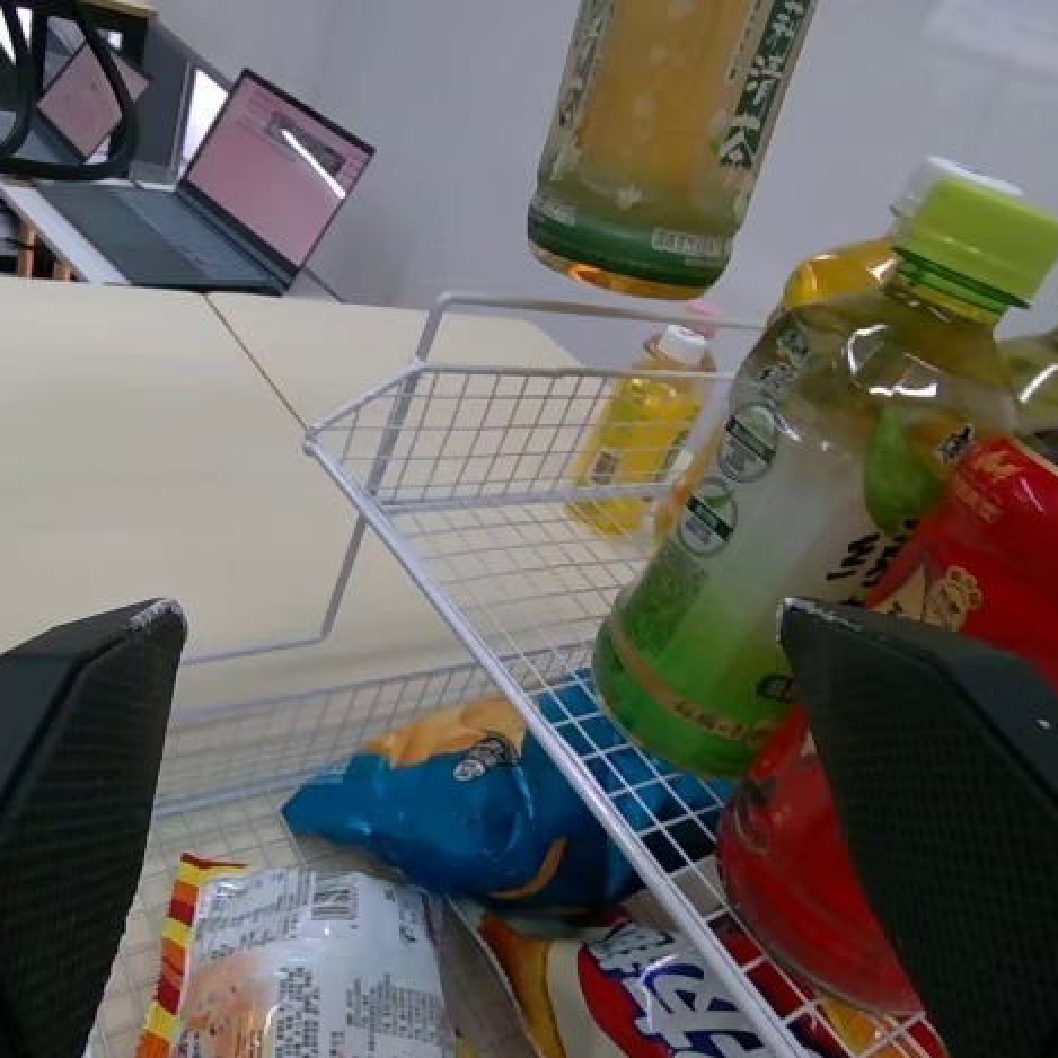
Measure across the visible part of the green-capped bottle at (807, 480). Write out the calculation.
Actual size ≈ 16.4 cm
Opposite edges: (621, 721), (1024, 202)
Size in pixels = √((1024 − 621)² + (721 − 202)²) = 657 px
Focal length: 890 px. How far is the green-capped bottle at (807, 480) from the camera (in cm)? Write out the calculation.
Distance from the camera = focal length × actual size / size in pixels = 890 × 16.4 / 657 = 22.2 cm
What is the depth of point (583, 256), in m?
0.215
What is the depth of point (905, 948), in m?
0.080
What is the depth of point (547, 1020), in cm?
27.9
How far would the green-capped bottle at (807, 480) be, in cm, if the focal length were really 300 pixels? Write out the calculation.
Distance from the camera = focal length × actual size / size in pixels = 300 × 16.4 / 657 = 7.5 cm
